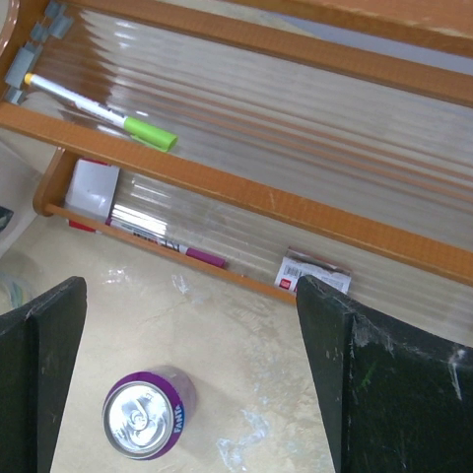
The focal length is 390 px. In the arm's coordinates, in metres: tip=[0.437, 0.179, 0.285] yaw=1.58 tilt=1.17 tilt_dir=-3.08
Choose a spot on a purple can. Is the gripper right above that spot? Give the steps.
Purple can: pixel (148, 413)
Spot straight below the gripper: (224, 325)
Gap right in the picture ≈ -0.053 m
Gap up in the picture ≈ -0.072 m
Picture right, in the arm's axes = (cos(yaw), sin(yaw)) = (cos(1.58), sin(1.58)) = (-0.009, 1.000)
Picture up, in the arm's axes = (-sin(yaw), cos(yaw)) = (-1.000, -0.009)
Move = gap right × picture right + gap up × picture up = -0.053 × (-0.009, 1.000) + (-0.072) × (-1.000, -0.009) = (0.072, -0.052) m
Goal = tip + move = (0.437, 0.179) + (0.072, -0.052) = (0.509, 0.127) m
Distance to move = √(0.072² + (-0.052)²) = 0.089 m
Lined up (within 0.02 m)? 0.089 ≥ 0.02, so no
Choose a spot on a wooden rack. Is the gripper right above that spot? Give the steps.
Wooden rack: pixel (267, 192)
Spot straight below the gripper: (224, 325)
Gap right in the picture ≈ 0.040 m
Gap up in the picture ≈ 0.081 m
Picture right, in the arm's axes = (cos(yaw), sin(yaw)) = (cos(1.58), sin(1.58)) = (-0.009, 1.000)
Picture up, in the arm's axes = (-sin(yaw), cos(yaw)) = (-1.000, -0.009)
Move = gap right × picture right + gap up × picture up = 0.040 × (-0.009, 1.000) + 0.081 × (-1.000, -0.009) = (-0.081, 0.039) m
Goal = tip + move = (0.437, 0.179) + (-0.081, 0.039) = (0.356, 0.218) m
Distance to move = √((-0.081)² + 0.039²) = 0.090 m
Lined up (within 0.02 m)? 0.090 ≥ 0.02, so no
